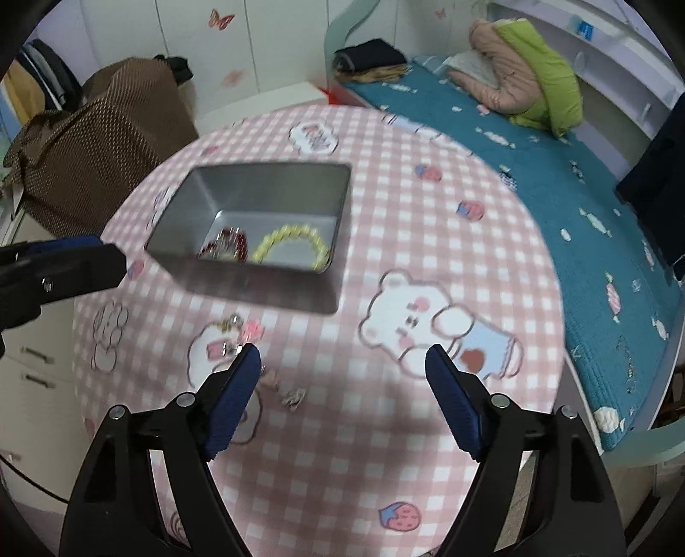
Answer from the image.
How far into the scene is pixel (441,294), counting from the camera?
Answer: 20.3 centimetres
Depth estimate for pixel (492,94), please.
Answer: 84.1 centimetres
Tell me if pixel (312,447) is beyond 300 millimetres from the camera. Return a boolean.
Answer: false
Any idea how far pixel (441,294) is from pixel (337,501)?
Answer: 17.7 centimetres
